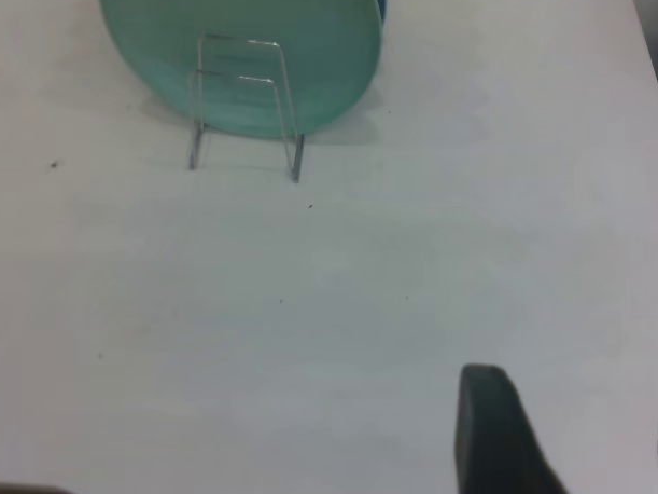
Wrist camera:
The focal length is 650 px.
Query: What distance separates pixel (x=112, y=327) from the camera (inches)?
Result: 18.1 inches
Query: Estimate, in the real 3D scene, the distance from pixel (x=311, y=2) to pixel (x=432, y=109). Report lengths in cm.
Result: 15.7 centimeters
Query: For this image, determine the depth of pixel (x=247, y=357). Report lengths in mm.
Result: 452 millimeters
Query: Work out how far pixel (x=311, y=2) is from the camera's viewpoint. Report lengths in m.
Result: 0.476 meters
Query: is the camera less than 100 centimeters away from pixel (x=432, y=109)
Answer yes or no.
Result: yes
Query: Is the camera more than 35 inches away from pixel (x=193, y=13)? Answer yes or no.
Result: no
